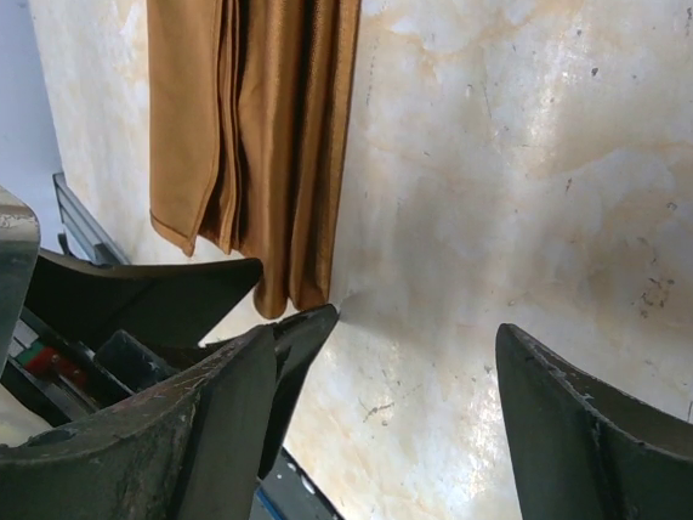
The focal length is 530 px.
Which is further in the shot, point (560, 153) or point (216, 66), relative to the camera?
point (216, 66)

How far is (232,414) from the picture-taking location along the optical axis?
0.357 ft

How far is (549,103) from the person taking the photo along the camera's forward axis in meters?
0.135

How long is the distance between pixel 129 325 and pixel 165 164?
0.461 feet

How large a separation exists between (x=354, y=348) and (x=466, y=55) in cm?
14.1

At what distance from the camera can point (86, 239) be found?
69.3 centimetres

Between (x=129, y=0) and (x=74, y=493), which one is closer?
(x=74, y=493)

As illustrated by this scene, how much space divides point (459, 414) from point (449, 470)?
0.031m

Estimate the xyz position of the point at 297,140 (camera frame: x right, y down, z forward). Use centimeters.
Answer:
(-2.0, -5.0, 22.4)

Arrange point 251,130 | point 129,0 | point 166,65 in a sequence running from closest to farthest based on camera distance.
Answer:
point 251,130 → point 166,65 → point 129,0

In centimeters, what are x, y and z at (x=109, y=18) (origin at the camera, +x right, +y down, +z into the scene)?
(-17.5, -18.0, 40.9)

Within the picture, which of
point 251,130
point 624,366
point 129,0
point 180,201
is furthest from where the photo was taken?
point 129,0

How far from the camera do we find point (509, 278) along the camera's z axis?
161mm

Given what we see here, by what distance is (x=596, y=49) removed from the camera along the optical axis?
0.397 ft

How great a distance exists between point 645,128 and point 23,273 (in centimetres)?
14.5

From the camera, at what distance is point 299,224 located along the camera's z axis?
235 millimetres

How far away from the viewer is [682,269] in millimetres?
116

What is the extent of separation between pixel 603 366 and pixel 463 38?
0.339 feet

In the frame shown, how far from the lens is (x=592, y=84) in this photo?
0.407 feet

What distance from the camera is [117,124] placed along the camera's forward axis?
0.466m

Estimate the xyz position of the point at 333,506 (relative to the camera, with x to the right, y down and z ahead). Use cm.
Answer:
(-0.7, 14.4, 30.8)

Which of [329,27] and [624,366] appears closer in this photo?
[624,366]

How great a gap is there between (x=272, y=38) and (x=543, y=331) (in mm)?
148
